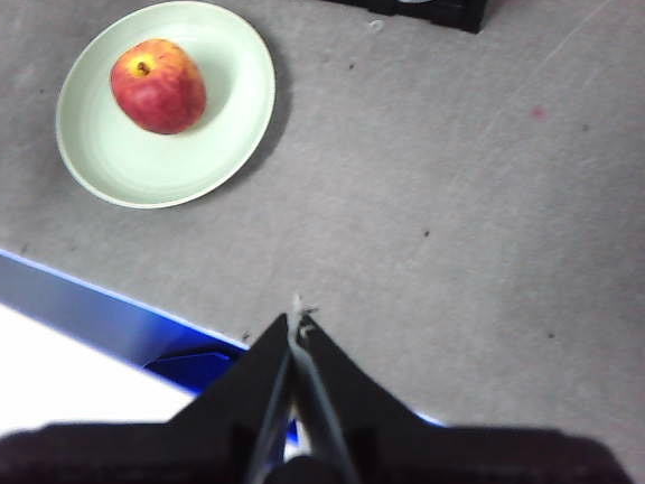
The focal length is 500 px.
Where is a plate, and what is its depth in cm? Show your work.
Location: (136, 168)
Endpoints: (68, 169), (262, 40)
Size in the image = √((262 − 68)² + (169 − 40)²) = 233 px
Actual size ≈ 20.3 cm
Depth = focal length × actual size / size in the image = 500 × 20.3 / 233 = 43.6 cm
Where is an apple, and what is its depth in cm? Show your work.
Location: (156, 80)
Endpoints: (126, 115), (192, 60)
Size in the image = √((192 − 126)² + (115 − 60)²) = 86 px
Actual size ≈ 6.9 cm
Depth = focal length × actual size / size in the image = 500 × 6.9 / 86 = 40.1 cm
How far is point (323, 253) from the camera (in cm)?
40.8
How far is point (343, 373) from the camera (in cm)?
9.7
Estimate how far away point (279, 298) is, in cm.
40.3
